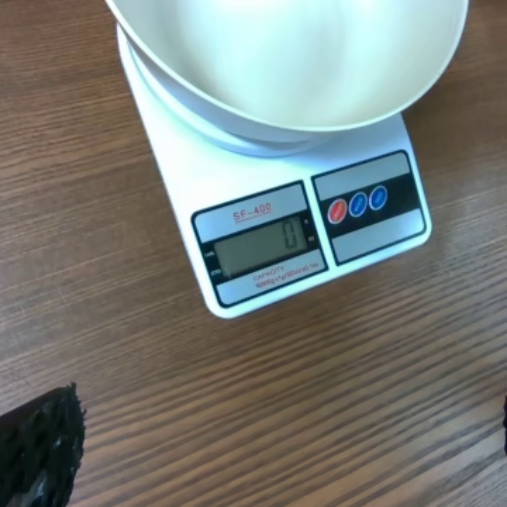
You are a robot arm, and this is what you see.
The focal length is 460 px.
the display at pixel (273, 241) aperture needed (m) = 0.020
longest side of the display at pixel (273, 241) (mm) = 52
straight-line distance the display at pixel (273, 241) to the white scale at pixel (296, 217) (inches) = 0.8
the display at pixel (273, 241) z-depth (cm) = 26.0
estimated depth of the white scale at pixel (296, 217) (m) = 0.264
